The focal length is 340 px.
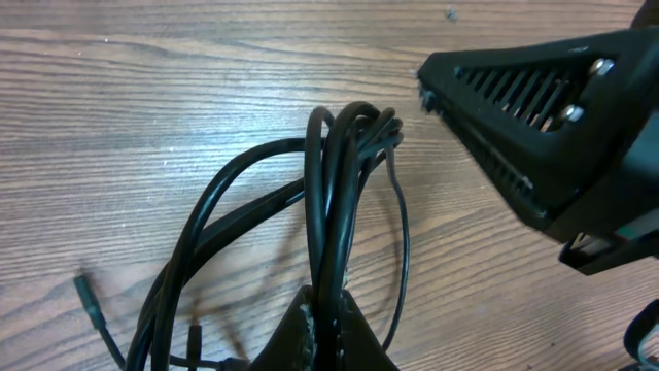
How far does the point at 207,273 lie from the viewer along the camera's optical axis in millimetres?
245

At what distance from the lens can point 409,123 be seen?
0.31 m

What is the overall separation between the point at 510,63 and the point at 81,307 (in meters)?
0.28

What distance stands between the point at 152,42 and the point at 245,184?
0.409 ft

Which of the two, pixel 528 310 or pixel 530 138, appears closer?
pixel 530 138

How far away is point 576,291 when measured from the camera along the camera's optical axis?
14.36 inches

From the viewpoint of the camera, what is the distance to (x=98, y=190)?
22.6 cm

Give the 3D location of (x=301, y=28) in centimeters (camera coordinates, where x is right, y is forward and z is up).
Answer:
(-2.5, 28.5, 13.4)

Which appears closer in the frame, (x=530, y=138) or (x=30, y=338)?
(x=530, y=138)

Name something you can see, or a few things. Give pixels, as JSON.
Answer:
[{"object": "cables", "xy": [340, 186]}]

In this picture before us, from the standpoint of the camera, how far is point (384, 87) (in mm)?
306

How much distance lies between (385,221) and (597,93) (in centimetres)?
20.2

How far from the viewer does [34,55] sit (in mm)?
221

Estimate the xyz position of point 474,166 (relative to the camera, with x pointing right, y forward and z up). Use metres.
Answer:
(0.143, 0.333, 0.019)

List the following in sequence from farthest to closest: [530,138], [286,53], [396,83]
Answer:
[396,83], [286,53], [530,138]

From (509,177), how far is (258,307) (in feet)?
0.66

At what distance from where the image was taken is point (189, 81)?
0.25m

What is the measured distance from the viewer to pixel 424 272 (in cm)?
30.4
